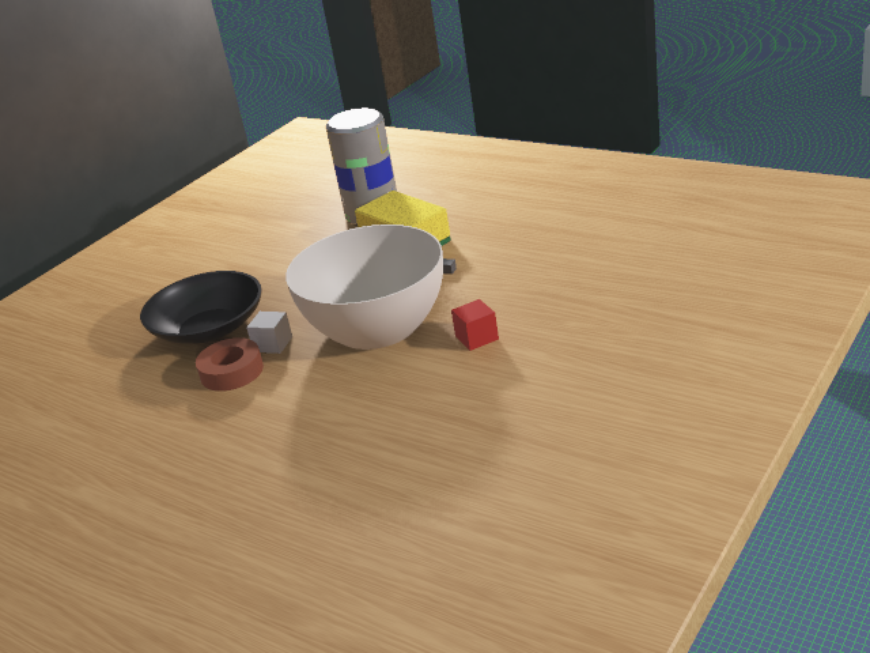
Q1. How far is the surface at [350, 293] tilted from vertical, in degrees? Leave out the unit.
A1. 38

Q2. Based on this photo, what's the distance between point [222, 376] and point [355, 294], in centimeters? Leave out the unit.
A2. 17

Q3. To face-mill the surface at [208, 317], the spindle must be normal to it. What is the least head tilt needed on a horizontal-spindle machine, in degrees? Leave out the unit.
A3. 89

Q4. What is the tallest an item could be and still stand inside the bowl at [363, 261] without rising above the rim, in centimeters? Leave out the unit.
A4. 7

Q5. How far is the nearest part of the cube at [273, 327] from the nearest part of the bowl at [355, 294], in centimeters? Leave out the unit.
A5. 2

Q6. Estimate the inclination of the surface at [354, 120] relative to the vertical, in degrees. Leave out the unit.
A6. 89

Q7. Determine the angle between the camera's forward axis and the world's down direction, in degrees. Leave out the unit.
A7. 58

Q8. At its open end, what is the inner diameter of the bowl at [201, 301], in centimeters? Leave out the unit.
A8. 12

